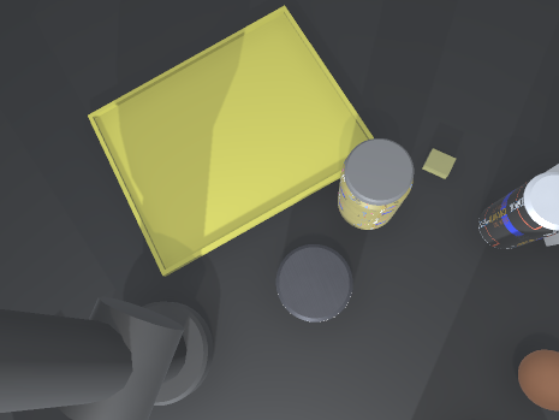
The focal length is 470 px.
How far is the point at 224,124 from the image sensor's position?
0.602 meters

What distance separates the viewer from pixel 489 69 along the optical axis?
0.588 meters

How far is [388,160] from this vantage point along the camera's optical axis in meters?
0.436

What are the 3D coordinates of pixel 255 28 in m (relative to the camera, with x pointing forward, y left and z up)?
(0.626, 0.033, 0.248)

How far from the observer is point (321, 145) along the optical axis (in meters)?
0.584

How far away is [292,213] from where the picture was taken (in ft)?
1.877

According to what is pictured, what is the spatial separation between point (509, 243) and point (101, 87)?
547 mm

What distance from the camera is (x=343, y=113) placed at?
1.937 ft

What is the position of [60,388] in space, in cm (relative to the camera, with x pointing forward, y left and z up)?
(31.9, 15.0, -12.2)

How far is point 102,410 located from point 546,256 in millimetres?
481

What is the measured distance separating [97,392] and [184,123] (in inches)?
14.01

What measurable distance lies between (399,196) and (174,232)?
0.284m

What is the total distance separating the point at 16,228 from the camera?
0.601 meters

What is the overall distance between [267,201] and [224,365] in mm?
198

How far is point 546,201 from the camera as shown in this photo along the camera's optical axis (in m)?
0.417

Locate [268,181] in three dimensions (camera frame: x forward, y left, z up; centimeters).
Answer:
(58.0, 1.4, 3.6)

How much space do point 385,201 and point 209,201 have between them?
239 mm

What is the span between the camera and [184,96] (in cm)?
61.6
